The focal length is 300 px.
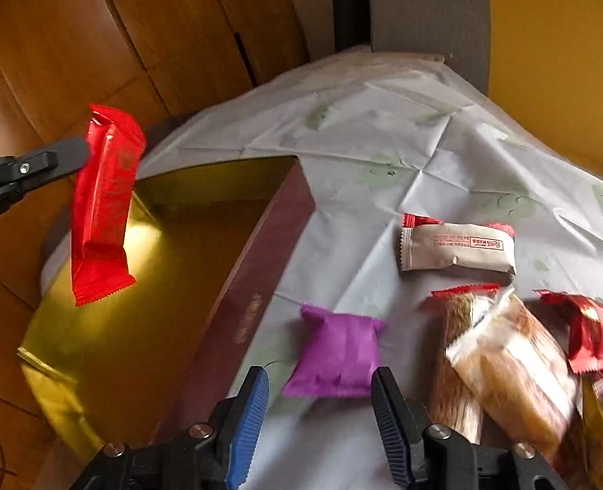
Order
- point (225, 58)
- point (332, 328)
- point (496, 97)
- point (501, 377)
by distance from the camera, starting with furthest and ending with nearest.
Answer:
1. point (225, 58)
2. point (496, 97)
3. point (332, 328)
4. point (501, 377)

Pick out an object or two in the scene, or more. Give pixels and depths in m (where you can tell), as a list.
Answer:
- desk (374,140): 0.321 m
- gold-lined box (131,324): 0.243 m
- purple packet (338,356): 0.147 m
- small dark red packet (591,339)
- long red wrapper snack (102,208)

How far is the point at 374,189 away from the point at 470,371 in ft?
0.614

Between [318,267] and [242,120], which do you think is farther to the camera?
[242,120]

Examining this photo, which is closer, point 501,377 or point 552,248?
point 501,377

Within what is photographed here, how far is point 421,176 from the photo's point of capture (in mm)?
261

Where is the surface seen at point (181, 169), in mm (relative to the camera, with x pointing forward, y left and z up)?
(317, 137, 90)

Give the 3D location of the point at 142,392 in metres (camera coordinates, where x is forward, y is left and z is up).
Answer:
(0.191, 0.129, -0.111)

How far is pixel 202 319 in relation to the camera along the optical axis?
0.736 feet

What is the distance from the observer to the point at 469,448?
54 mm

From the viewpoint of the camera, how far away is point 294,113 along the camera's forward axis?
0.428 meters

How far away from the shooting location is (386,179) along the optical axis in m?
0.270

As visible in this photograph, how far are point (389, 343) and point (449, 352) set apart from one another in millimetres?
55

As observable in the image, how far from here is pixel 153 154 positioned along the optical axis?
1.764ft

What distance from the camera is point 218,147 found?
433mm

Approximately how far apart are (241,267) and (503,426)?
169 millimetres

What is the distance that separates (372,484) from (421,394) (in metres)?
0.058

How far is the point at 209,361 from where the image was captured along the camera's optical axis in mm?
152
